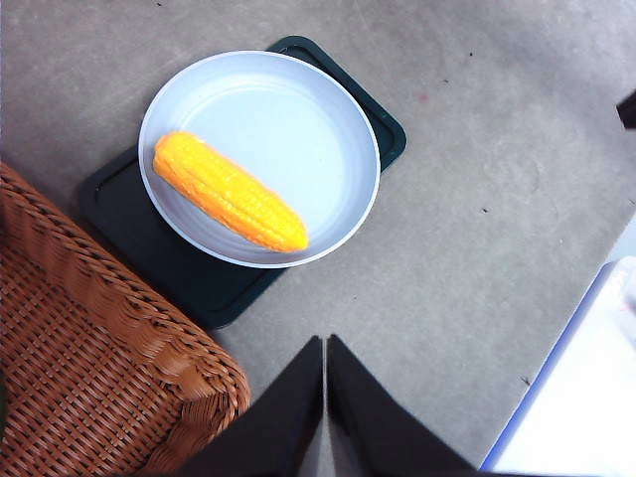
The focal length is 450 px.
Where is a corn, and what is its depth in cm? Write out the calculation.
Location: (206, 178)
Opposite edges: (157, 144), (305, 247)
Apparent span = √((305 − 157)² + (247 − 144)²) = 180 px
Real span ≈ 14.1 cm
Depth = focal length × real span ÷ apparent span = 450 × 14.1 ÷ 180 = 35.2 cm
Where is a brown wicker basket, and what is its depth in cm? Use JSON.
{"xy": [120, 388], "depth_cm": 32.4}
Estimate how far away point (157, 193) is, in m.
0.356
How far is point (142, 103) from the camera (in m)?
0.408
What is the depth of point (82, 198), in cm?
36.6
